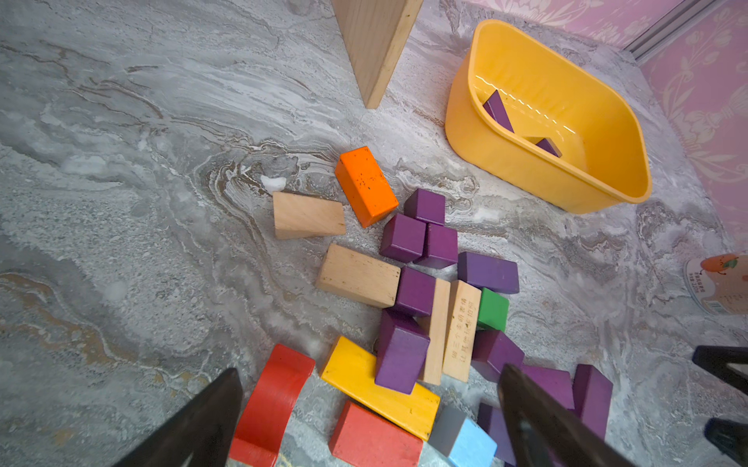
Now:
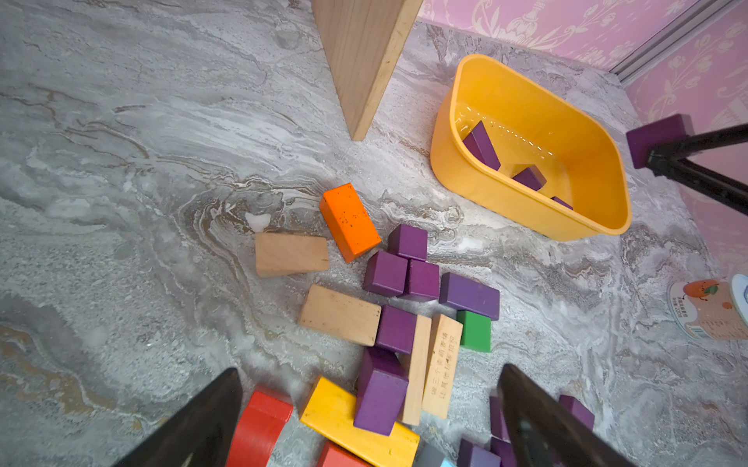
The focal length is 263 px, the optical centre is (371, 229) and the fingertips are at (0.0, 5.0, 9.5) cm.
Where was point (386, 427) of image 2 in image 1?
[407, 385]
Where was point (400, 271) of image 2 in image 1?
[419, 234]
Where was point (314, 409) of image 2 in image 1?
[335, 366]
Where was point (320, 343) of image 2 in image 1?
[338, 305]
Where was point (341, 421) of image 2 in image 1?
[361, 379]
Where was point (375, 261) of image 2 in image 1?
[393, 224]
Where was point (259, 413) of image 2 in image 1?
[281, 367]
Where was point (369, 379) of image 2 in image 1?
[390, 339]
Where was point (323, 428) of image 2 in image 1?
[344, 386]
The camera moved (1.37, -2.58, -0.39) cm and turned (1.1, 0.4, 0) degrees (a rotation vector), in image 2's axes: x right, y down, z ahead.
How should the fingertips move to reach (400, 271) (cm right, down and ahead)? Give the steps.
Match in image 1: (419, 234)
Lens distortion: small, but non-square pixels can throw off triangulation
Estimated depth ≈ 23.0 cm
Right of the camera ≈ 2.6 cm
Down from the camera ≈ 3.5 cm
From the fingertips = (right, down, depth) − fingertips = (2.6, 3.5, 23.0) − (0.0, 5.0, 9.5) = (2.6, -1.5, 13.5) cm
Between the fingers? no
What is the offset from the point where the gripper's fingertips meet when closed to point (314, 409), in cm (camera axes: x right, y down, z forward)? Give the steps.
Match in image 1: (335, 366)
Lens distortion: small, but non-square pixels can throw off triangulation
Estimated depth ≈ 18.8 cm
Right of the camera ≈ -4.0 cm
Down from the camera ≈ 12.1 cm
From the fingertips = (right, down, depth) − fingertips = (-4.0, 12.1, 18.8) − (0.0, 5.0, 9.5) = (-4.0, 7.1, 9.3) cm
Between the fingers? no
